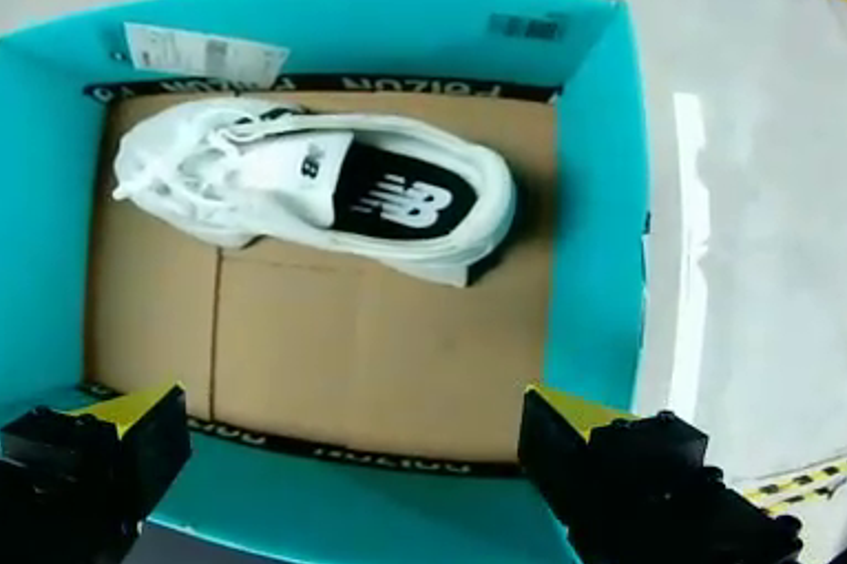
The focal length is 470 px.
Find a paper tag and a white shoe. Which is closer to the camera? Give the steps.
Paper tag: pixel (200, 51), depth: about 28.5 cm
White shoe: pixel (310, 186), depth: about 24.7 cm
Comparison: 24.7 < 28.5
Answer: white shoe
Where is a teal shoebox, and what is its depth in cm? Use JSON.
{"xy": [3, 259], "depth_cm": 27.6}
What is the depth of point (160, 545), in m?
0.352
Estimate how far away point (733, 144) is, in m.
0.983
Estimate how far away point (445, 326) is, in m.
0.324
